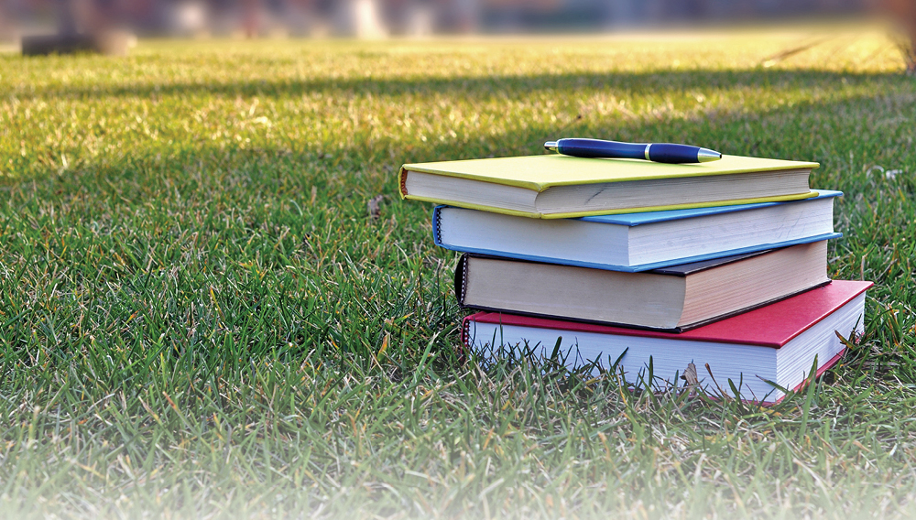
What's the distance from my viewpoint to the red book near 712,343 in mm?
Answer: Close to 834 millimeters.
Could you estimate how far the green book near 601,184 is from the camera in mm?
Answer: That's 858 millimeters.
If you stretched a string from the red book near 712,343 straight to the blue book near 638,234, how long would it be in mm?
Answer: That's roughly 82 millimeters.
Say whether the tan book near 642,289 is located less than 600 millimeters from the camera that shot this.
Answer: no
